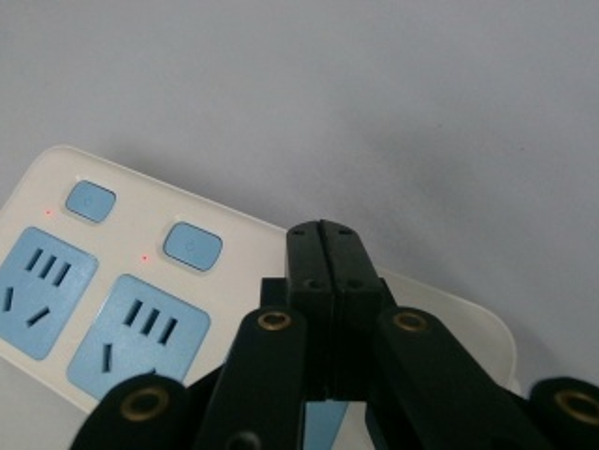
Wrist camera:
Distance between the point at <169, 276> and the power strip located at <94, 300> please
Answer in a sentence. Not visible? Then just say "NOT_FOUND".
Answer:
The distance is about 2.5 centimetres.
